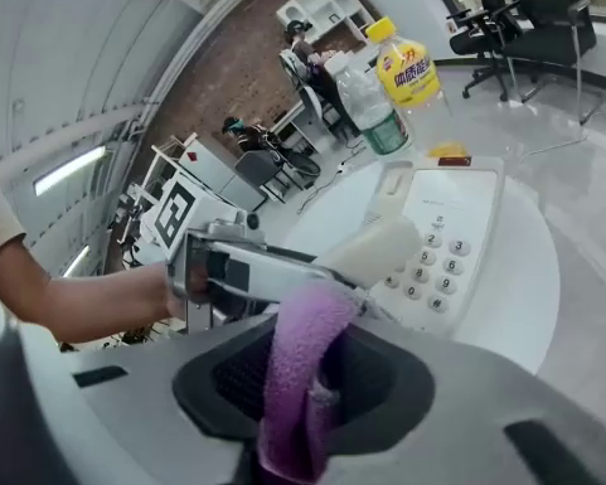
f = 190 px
Input: What's the z-distance of point 318,198 from the camera in m? Just the number.
Output: 1.99
Input: distance from camera to point 207,66 in m? Just the number.
Output: 2.08
Input: Point 207,66 is how far from point 314,174 in m? Just the number.
Output: 2.56
Input: How far does the camera sit from point 144,197 in m? Just the number.
Output: 2.96
Input: distance camera point 268,189
Report lengths in m. Just the number.
Output: 2.44
Input: What's the camera's distance to point 314,174 in m? Just the number.
Output: 2.25
Input: How far is it from point 318,198 over to point 221,87 in m? Just the number.
Output: 2.54
